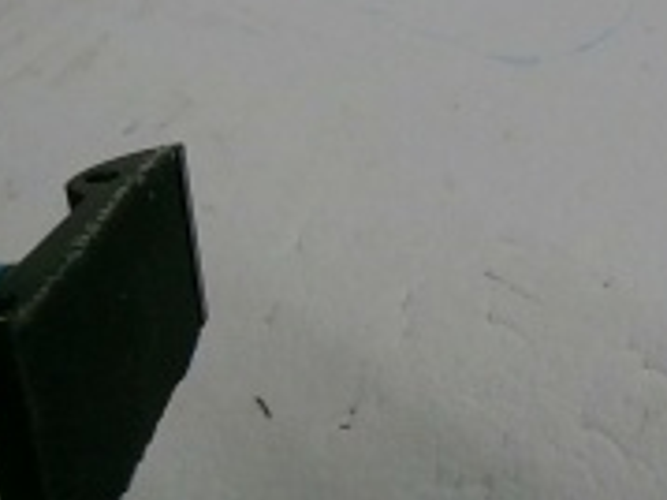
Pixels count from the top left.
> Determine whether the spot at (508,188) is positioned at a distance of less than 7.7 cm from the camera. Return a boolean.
false
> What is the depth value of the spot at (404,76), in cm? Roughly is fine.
21 cm
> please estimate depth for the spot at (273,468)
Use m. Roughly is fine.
0.15 m
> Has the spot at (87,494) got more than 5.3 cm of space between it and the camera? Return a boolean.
true
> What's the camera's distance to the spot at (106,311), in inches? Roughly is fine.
3 in
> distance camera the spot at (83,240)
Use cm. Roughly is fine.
8 cm
